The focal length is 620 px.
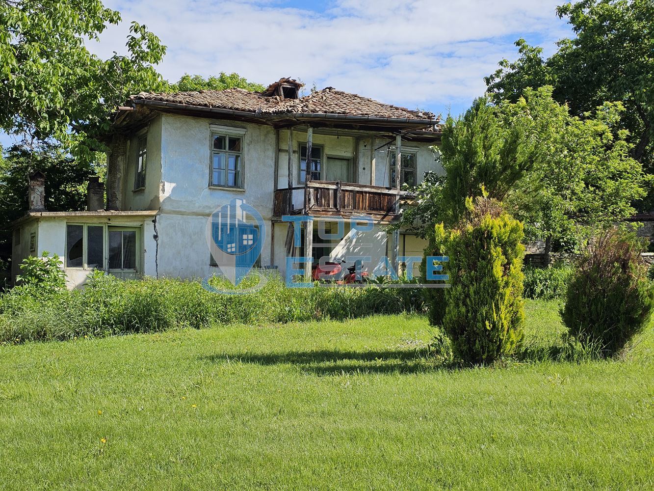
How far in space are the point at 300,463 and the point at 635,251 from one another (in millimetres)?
6054

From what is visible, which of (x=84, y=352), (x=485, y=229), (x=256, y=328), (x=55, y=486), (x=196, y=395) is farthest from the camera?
(x=256, y=328)

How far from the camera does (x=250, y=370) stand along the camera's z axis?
7797 millimetres

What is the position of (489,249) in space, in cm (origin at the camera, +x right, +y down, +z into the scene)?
(206, 5, 780)

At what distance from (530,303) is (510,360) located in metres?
7.39

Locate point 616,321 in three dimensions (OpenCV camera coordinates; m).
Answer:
(3.88, 1.01, 8.23)

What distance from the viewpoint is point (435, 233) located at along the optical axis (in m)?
8.95

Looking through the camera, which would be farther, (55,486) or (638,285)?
(638,285)

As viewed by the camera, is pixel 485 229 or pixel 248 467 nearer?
pixel 248 467

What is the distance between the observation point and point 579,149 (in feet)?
57.0

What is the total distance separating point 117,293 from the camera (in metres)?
12.7

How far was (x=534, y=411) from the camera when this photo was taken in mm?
5559

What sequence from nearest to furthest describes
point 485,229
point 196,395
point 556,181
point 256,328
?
point 196,395 < point 485,229 < point 256,328 < point 556,181

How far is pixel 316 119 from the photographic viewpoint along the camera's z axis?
18.1m

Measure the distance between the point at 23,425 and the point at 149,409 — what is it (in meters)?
1.11

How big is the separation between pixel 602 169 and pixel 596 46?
963 cm

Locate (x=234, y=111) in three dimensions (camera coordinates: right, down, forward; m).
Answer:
(-2.70, -3.91, 17.92)

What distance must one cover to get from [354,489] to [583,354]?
495 centimetres

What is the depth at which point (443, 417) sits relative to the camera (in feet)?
18.0

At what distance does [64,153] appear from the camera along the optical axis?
2370 cm

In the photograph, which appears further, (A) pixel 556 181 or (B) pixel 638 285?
(A) pixel 556 181

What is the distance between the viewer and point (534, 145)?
14.7 metres

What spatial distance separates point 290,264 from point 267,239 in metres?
1.16
